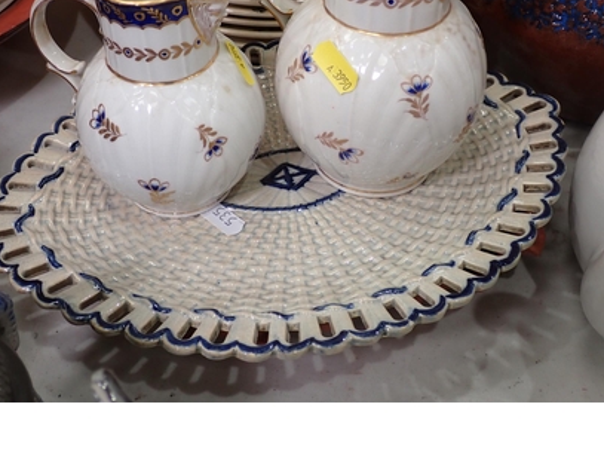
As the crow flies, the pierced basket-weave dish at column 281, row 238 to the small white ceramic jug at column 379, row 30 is 13.7 cm.
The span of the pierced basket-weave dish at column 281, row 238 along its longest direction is 31.1 cm.
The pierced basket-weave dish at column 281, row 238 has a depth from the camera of 71.7 cm.
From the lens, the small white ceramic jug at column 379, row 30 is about 66.7 cm away.
